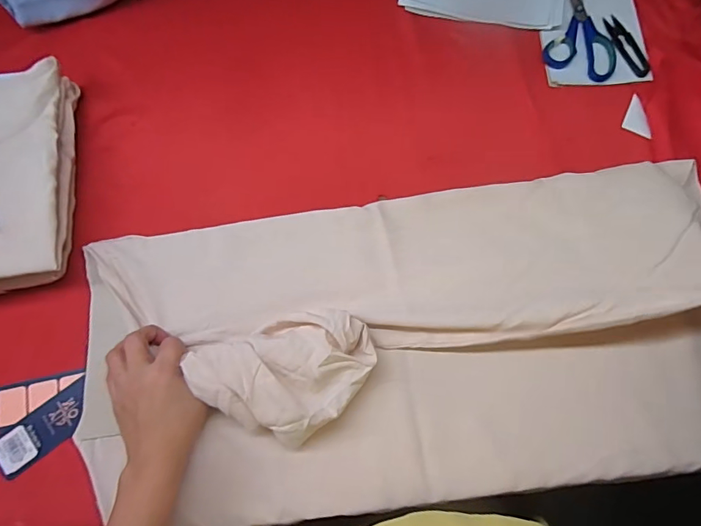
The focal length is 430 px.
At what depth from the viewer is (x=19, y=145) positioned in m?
0.496

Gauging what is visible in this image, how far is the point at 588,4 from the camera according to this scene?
1.806 ft

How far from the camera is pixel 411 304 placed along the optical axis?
446mm

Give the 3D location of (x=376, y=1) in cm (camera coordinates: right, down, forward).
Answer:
(3.7, -35.7, 58.3)

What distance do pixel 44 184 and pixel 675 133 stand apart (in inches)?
28.73

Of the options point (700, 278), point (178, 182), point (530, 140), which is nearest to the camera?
point (700, 278)

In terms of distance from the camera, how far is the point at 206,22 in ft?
1.947

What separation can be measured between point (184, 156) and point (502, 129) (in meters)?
0.405

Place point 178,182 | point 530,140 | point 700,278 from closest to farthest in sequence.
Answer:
point 700,278 < point 530,140 < point 178,182

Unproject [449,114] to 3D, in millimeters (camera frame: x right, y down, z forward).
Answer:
(126, -187, 535)

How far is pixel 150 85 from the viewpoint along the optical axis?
561mm

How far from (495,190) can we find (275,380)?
31.1 cm

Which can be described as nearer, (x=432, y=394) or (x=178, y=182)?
(x=432, y=394)

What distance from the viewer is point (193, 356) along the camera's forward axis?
16.63 inches

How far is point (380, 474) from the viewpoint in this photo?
1.366 ft

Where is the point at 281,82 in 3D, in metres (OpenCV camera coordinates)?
(-0.090, -0.241, 0.580)

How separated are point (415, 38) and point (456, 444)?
1.626ft

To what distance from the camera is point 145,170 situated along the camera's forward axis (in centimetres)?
55.3

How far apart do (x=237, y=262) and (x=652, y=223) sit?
0.444 m

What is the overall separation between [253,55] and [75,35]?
23.5 centimetres

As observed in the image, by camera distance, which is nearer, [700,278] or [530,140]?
[700,278]

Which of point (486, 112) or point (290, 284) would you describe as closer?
point (290, 284)

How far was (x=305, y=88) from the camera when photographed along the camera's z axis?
22.64 inches
